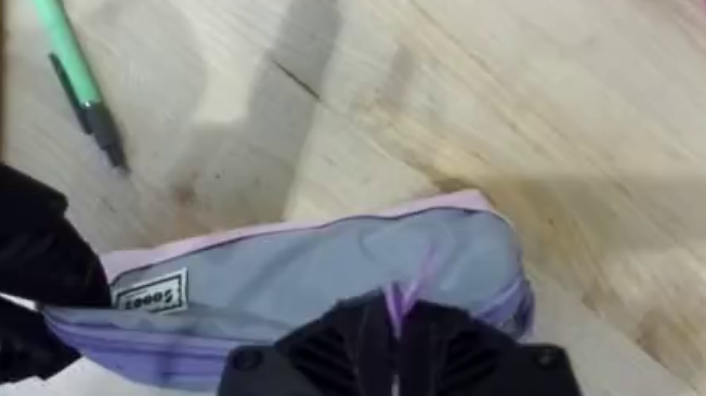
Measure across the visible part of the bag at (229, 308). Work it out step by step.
True span ≈ 18.3 cm
Endpoints: (62, 338), (520, 258)
Apparent span = √((520 − 62)² + (338 − 258)²) = 465 px
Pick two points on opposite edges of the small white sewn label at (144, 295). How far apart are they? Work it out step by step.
True span ≈ 3.4 cm
Endpoints: (113, 301), (185, 289)
Apparent span = √((185 − 113)² + (301 − 289)²) = 73 px
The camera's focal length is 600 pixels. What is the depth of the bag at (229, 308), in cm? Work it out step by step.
Depth = focal length × true span / apparent span = 600 × 18.3 / 465 = 23.6 cm
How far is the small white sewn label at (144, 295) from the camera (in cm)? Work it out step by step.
Depth = focal length × true span / apparent span = 600 × 3.4 / 73 = 27.9 cm
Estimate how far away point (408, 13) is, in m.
0.300
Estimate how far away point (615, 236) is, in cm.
30.4
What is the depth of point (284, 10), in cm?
30.4
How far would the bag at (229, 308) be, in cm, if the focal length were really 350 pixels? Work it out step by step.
Depth = focal length × true span / apparent span = 350 × 18.3 / 465 = 13.8 cm
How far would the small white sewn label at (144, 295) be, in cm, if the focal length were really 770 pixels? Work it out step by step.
Depth = focal length × true span / apparent span = 770 × 3.4 / 73 = 35.9 cm
